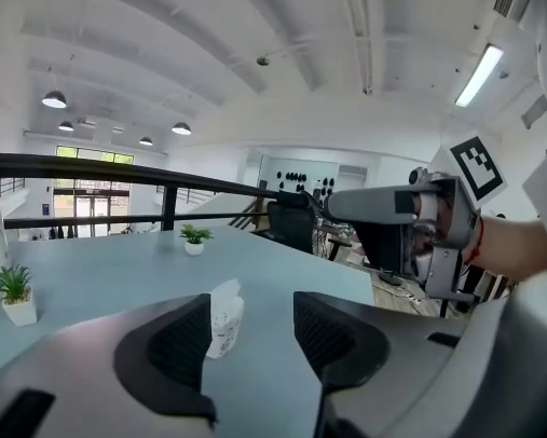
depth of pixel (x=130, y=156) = 4.48 m
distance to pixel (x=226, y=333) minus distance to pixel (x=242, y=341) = -0.04 m
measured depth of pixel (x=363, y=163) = 4.20 m
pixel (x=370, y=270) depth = 2.85 m
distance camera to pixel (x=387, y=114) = 2.58 m
